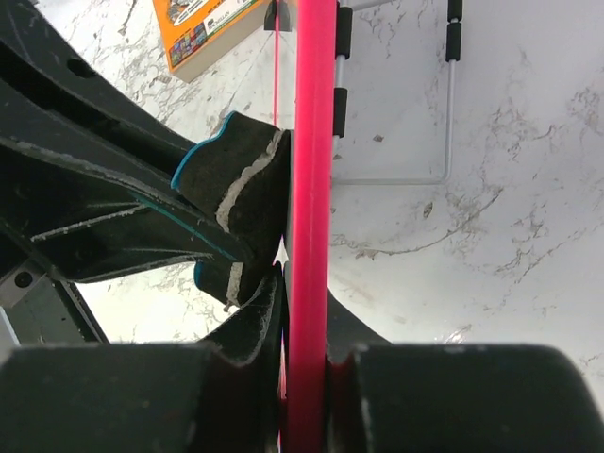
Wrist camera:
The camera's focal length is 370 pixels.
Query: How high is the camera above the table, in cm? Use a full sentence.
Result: The lens's height over the table is 30.0 centimeters.
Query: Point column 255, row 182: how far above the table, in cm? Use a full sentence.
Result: Point column 255, row 182 is 22.1 centimeters above the table.
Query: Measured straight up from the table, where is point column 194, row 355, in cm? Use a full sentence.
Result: Measured up from the table, point column 194, row 355 is at 27.3 centimeters.
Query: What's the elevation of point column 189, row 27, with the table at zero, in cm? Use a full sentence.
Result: Measured up from the table, point column 189, row 27 is at 2.4 centimeters.
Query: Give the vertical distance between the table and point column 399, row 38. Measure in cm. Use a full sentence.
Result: Relative to the table, the height of point column 399, row 38 is 0.0 centimeters.
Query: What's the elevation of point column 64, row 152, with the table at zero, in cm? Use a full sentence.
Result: Point column 64, row 152 is 24.1 centimeters above the table.
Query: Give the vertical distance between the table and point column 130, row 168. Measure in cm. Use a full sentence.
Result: Point column 130, row 168 is 22.8 centimeters above the table.
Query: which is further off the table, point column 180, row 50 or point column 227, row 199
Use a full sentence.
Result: Of point column 180, row 50 and point column 227, row 199, point column 227, row 199 is higher.
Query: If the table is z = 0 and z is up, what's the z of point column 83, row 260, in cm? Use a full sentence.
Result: Measured up from the table, point column 83, row 260 is at 21.8 centimeters.
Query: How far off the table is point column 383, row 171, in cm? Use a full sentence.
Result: Relative to the table, the height of point column 383, row 171 is 0.0 centimeters.
